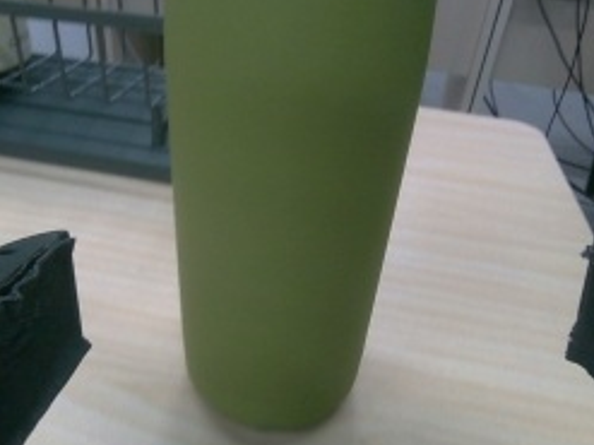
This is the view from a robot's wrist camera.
**Question:** Measure how far the surface at (87, 246) and the green bottle seen at (292, 164) are from each other. Report lengths in inches.
**Answer:** 7.2

**Question:** distance from camera to the green bottle seen at (292, 164) in inches?
**Answer:** 5.1

**Question:** depth from camera for the surface at (532, 68)
Report lengths in inches.
**Answer:** 58.8

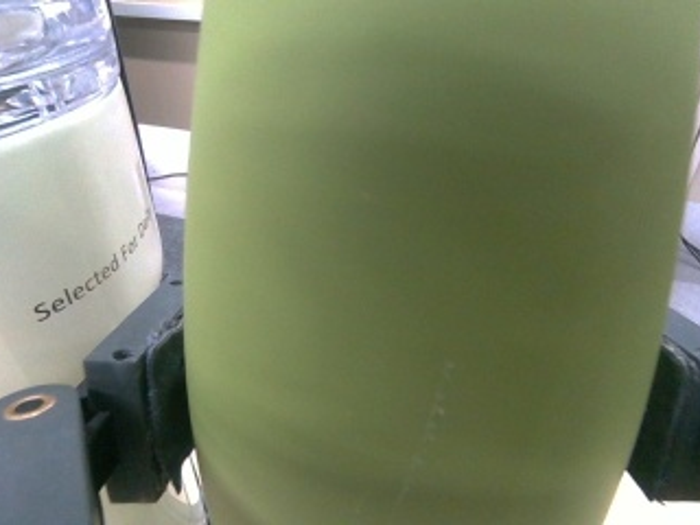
**Question:** Measure how far the surface at (53, 193) and the cream tumbler seen at (3, 305) are from each other. Report lengths in inches.
**Answer:** 0.8

**Question:** distance from camera to the cream tumbler seen at (3, 305) in inches?
**Answer:** 3.2

**Question:** depth from camera for the surface at (53, 193)
Report lengths in inches.
**Answer:** 3.3

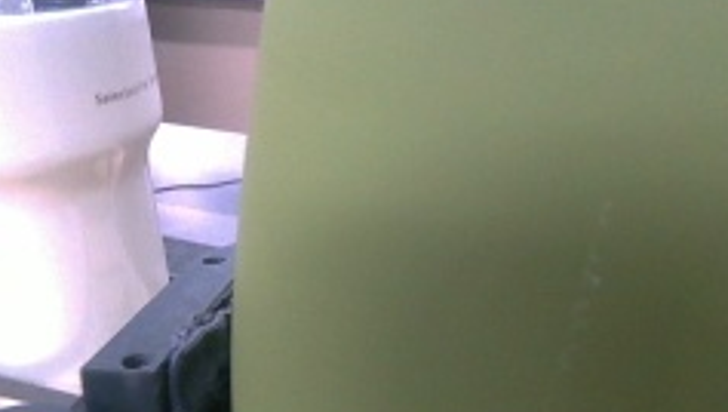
**Question:** Measure how far the tumbler seen at (32, 152) and the green bottle seen at (569, 216) are from each other. Report lengths in inches.
**Answer:** 8.7

**Question:** distance from camera to the tumbler seen at (32, 152) in inches?
**Answer:** 9.2

**Question:** depth from camera for the green bottle seen at (569, 216)
Report lengths in inches.
**Answer:** 2.0

